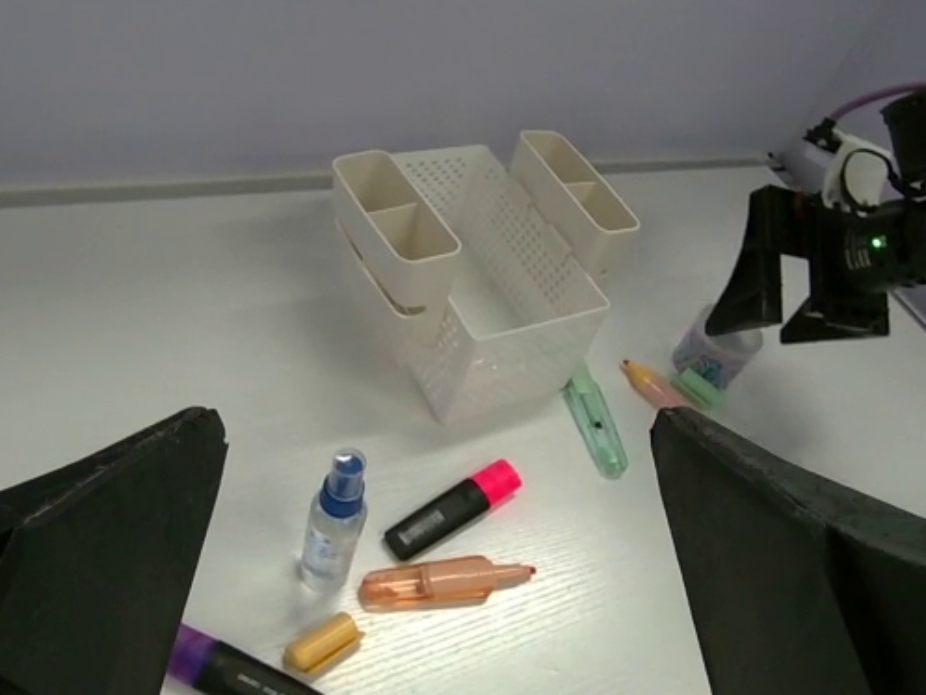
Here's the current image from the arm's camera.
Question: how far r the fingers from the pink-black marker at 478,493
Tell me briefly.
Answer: approx 36.3 centimeters

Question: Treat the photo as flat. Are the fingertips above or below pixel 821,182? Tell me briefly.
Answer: In the photo, the fingertips are below pixel 821,182.

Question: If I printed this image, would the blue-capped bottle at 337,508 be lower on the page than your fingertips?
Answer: Yes.

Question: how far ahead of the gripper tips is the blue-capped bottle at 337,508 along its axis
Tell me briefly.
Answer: Approximately 9.0 centimeters.

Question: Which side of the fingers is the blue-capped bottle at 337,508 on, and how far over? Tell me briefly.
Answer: About 6.0 centimeters left, I think.

